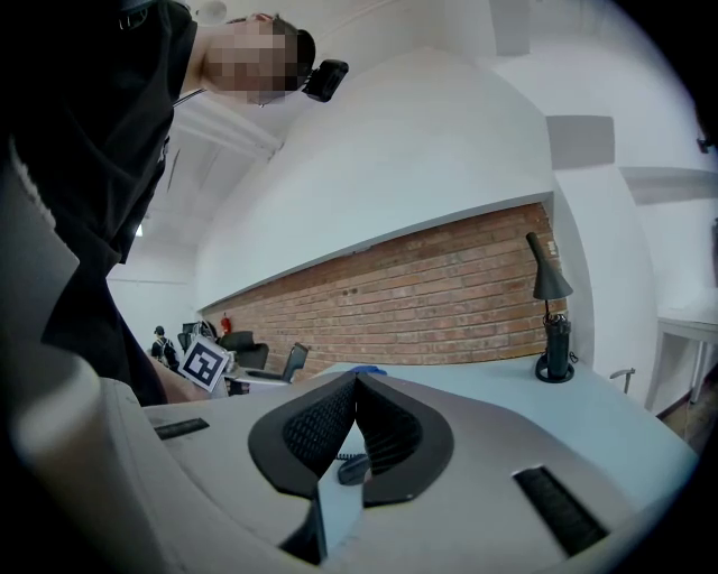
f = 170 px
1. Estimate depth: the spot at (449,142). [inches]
Somewhere near 23.8 in.
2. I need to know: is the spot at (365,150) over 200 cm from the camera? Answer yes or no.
No.
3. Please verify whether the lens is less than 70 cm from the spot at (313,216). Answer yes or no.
No.
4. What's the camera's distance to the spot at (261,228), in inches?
Around 52.5 in.
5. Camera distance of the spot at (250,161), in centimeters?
Looks like 158.7 cm.
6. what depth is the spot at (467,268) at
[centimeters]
70.1 cm.
